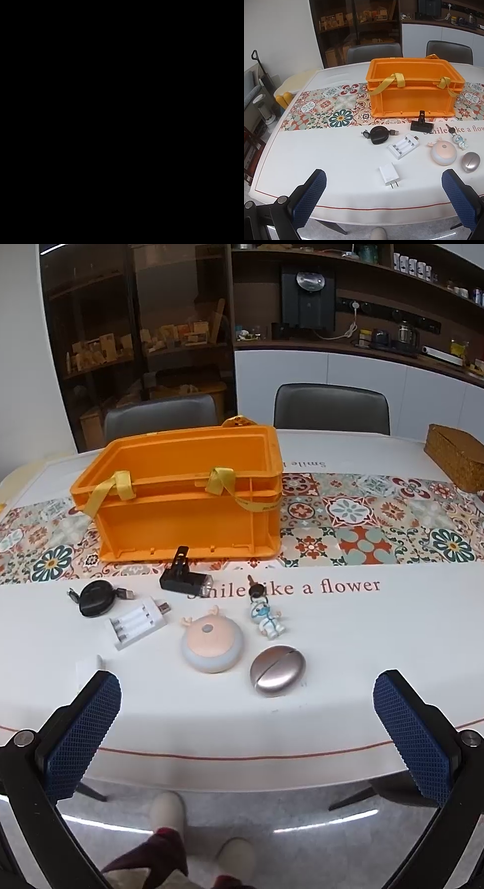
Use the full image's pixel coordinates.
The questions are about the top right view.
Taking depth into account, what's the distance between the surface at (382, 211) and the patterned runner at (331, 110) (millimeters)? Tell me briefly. It's about 413 millimetres.
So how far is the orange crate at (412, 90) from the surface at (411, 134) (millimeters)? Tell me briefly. Close to 132 millimetres.
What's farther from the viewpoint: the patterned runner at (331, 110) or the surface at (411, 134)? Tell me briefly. Farther: the patterned runner at (331, 110)
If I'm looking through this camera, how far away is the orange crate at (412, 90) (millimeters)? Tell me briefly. Around 380 millimetres.
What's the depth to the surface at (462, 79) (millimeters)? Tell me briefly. 330 millimetres.
